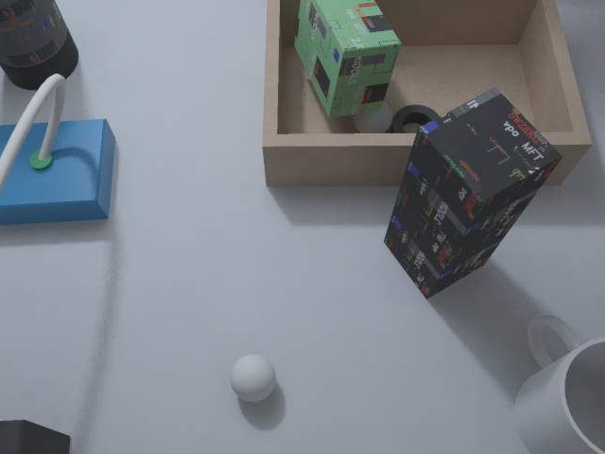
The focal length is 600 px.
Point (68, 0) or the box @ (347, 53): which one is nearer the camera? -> box @ (347, 53)
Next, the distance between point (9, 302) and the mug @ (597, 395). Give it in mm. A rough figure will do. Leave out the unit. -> 543
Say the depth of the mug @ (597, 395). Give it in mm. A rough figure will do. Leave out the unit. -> 526
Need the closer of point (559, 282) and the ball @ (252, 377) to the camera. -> ball @ (252, 377)
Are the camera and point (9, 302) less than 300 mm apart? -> no
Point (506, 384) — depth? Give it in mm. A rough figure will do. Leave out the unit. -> 534
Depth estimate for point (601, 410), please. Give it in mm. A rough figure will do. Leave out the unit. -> 521
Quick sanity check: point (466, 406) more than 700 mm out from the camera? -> no
